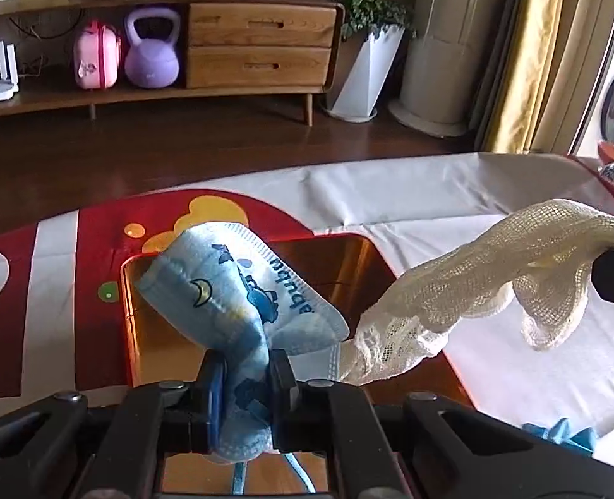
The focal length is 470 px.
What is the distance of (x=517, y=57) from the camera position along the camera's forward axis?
147.2 cm

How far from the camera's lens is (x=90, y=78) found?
1.307 meters

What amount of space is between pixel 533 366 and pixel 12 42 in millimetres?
1759

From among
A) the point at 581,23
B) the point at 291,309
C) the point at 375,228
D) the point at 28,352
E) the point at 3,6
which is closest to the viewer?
the point at 291,309

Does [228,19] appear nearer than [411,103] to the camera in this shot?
Yes

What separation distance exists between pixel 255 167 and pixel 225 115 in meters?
0.351

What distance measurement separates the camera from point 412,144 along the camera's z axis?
5.746ft

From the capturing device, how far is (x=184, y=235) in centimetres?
15.9

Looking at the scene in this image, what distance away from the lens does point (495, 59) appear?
1.582 meters

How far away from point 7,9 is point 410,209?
137.4 cm

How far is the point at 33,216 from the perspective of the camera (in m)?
1.100

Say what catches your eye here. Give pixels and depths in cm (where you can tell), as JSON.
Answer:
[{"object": "cream mesh glove", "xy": [470, 295]}, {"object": "orange metal tray", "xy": [148, 321]}, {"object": "blue printed face mask", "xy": [237, 295], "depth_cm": 15.2}]

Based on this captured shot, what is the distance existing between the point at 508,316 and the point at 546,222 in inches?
10.54

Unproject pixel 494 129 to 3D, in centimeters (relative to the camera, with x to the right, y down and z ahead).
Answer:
(71.8, -44.7, 165.3)

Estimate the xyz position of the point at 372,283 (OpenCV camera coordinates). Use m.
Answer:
(0.048, 0.025, 0.347)

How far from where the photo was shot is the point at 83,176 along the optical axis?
127.0 centimetres

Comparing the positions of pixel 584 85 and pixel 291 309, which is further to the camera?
pixel 584 85

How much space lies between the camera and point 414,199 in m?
0.519
